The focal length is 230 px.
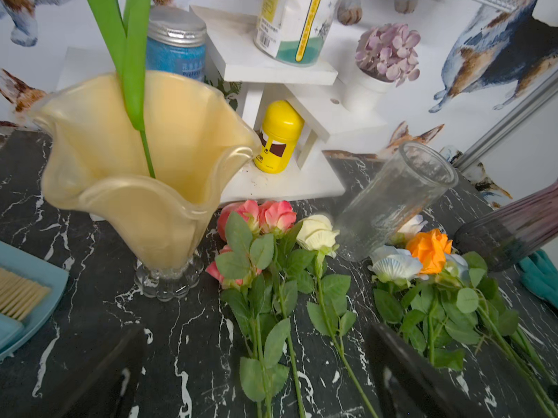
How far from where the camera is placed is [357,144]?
0.631 m

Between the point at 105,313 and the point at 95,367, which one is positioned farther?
the point at 105,313

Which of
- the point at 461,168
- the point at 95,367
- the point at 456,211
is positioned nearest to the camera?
the point at 95,367

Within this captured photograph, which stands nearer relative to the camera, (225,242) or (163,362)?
(163,362)

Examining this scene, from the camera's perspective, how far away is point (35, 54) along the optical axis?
32.4 centimetres

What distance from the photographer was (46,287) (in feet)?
0.831

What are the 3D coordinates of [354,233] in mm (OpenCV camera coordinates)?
(121, 38, 397)

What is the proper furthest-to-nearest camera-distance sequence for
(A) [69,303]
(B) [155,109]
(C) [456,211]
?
(C) [456,211], (A) [69,303], (B) [155,109]

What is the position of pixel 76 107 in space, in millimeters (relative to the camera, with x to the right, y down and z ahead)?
(-143, -68, 151)

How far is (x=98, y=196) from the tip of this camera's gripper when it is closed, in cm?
10.6

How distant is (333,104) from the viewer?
15.97 inches

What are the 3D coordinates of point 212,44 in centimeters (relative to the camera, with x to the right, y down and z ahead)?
(-7.3, -16.7, 24.4)

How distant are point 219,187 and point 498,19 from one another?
642 mm

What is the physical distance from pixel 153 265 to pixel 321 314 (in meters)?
0.243

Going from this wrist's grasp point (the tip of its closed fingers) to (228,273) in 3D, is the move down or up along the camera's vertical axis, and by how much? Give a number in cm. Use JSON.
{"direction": "down", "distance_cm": 3.2}

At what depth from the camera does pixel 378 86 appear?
0.365 meters

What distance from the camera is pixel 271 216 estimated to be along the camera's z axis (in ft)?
1.230

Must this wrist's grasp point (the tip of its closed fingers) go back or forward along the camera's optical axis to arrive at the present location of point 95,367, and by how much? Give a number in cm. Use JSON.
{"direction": "back", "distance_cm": 2.9}

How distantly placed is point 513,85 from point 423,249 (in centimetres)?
51.7

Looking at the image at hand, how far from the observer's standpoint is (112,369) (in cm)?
6.9

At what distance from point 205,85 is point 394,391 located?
217mm

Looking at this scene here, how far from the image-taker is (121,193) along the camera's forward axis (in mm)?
123

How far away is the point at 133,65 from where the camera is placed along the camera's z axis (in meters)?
0.171

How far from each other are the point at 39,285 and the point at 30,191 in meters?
0.155

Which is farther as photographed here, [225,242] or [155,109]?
[225,242]

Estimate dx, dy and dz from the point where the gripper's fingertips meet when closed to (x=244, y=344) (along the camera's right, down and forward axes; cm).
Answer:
(-3.7, 11.5, 20.6)

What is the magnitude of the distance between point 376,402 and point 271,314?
6.47 inches
